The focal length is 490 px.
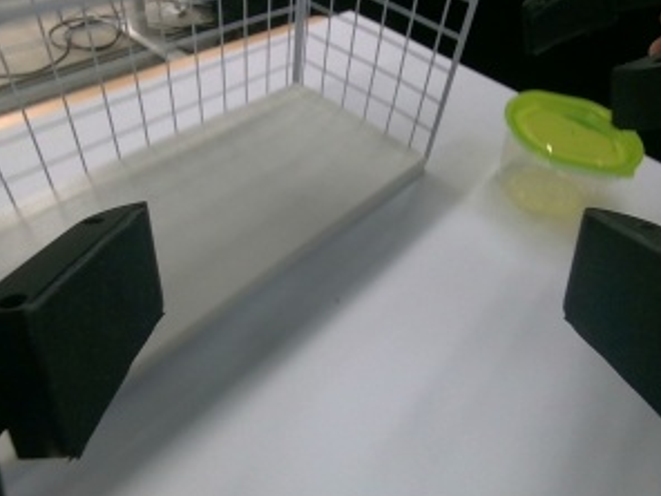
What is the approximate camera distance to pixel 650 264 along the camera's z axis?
7.8cm

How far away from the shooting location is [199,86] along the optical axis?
0.427m

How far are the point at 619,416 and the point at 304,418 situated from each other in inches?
7.15

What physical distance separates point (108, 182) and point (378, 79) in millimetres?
300

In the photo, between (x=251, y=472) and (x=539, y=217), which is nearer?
(x=251, y=472)

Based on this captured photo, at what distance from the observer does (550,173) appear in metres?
0.355

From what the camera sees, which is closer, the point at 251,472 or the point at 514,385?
the point at 251,472

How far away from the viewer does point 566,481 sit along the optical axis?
0.249m

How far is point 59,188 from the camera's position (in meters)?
0.329

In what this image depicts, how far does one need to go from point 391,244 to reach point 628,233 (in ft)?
0.873

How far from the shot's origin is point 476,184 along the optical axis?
1.339 ft

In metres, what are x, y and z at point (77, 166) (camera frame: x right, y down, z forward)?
(-0.192, -0.062, 0.366)

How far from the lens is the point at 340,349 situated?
0.285m

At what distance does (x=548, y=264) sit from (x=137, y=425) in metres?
0.289

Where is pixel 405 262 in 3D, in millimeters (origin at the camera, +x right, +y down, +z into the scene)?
(52, 10, 338)

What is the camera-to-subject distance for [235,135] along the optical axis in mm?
392

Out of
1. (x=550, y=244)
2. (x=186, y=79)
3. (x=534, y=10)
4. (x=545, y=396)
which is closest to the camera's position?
(x=534, y=10)

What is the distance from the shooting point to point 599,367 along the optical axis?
0.980ft

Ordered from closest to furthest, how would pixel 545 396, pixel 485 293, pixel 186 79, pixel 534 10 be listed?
pixel 534 10 < pixel 545 396 < pixel 485 293 < pixel 186 79

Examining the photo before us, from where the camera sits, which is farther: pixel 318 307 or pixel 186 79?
pixel 186 79

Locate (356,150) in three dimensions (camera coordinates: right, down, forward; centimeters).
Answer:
(2.1, -8.0, 39.6)

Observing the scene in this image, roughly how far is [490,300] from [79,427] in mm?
291

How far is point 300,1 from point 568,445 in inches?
14.85
